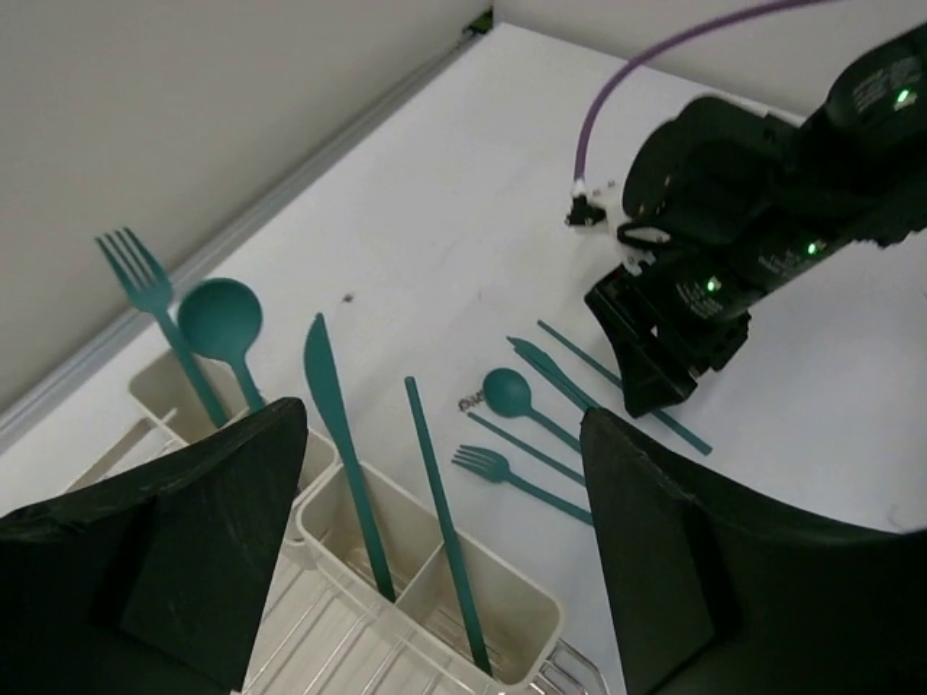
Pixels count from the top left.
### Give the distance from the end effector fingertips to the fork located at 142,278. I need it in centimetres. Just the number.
24.1

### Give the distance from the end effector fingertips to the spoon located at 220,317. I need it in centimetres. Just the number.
18.5

